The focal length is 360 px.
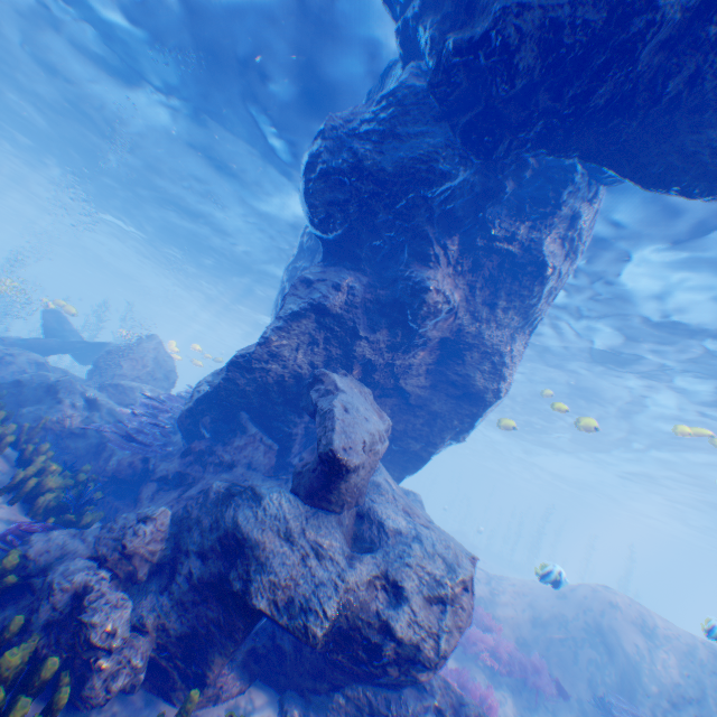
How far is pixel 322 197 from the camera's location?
7.23 metres

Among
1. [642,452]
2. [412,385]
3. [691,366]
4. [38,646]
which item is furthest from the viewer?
[642,452]

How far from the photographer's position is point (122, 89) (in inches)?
533

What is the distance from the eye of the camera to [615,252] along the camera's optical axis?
433 inches

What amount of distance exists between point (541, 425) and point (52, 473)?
1273 inches

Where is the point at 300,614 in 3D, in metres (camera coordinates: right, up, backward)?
(-0.70, -3.08, -4.32)

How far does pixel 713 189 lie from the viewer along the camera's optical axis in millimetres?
5234

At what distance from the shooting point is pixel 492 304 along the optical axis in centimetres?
866

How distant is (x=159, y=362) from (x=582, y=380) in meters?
21.2

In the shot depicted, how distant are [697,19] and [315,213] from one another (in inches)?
233

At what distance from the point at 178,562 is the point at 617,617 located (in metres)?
14.6

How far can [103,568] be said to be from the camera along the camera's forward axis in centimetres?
451

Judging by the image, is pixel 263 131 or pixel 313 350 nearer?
pixel 313 350

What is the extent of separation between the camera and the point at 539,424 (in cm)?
3055

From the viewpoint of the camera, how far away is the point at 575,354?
17.6 metres

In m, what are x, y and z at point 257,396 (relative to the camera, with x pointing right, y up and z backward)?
(-2.26, -0.84, -7.98)

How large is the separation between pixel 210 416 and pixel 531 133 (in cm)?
849

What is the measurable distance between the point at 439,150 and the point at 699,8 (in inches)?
137

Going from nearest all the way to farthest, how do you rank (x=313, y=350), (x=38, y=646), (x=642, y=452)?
(x=38, y=646)
(x=313, y=350)
(x=642, y=452)

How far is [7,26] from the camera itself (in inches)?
513

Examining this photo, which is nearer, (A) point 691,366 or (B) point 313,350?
(B) point 313,350

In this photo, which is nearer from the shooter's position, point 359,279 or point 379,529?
point 379,529

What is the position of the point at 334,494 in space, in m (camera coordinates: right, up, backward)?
(-0.36, -2.05, -5.40)
